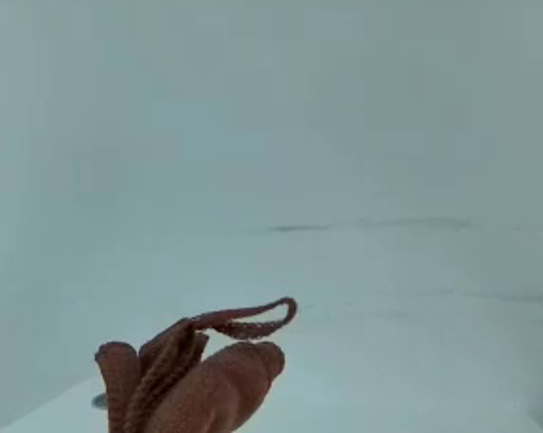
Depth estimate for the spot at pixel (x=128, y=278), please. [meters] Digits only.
0.530

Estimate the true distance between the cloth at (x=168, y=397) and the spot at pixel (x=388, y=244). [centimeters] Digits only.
47.0

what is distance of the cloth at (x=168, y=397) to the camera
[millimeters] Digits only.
79

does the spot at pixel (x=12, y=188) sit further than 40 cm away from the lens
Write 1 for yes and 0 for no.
1

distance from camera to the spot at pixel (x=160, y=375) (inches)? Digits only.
3.3

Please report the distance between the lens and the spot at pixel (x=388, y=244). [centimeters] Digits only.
49.3

